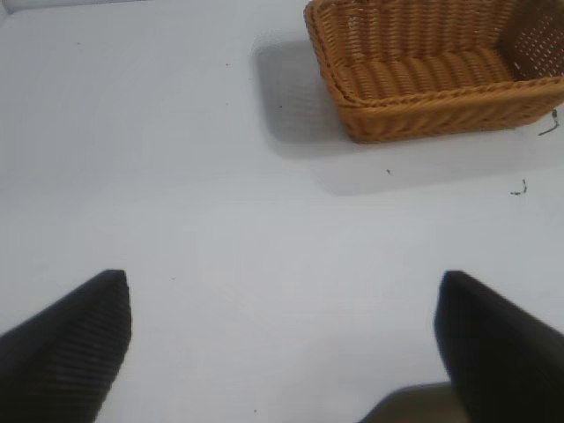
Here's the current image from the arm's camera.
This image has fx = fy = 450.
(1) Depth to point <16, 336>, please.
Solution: 3.4 in
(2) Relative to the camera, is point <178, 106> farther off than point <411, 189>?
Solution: yes
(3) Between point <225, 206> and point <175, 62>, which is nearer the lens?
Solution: point <225, 206>
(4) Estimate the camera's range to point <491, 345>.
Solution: 3.8 in
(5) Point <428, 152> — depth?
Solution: 17.4 in
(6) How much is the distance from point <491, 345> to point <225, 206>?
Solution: 12.9 in
